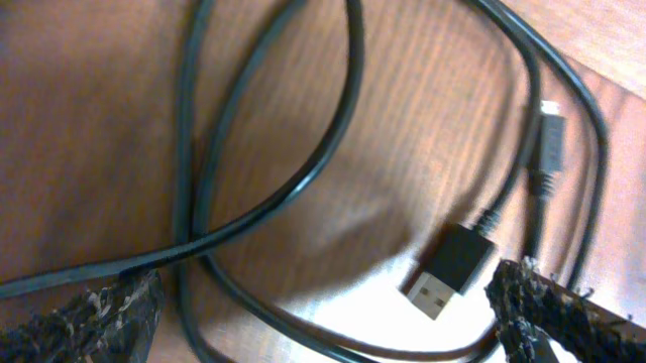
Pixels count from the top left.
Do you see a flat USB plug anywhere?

yes

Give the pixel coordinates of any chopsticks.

no chopsticks in view

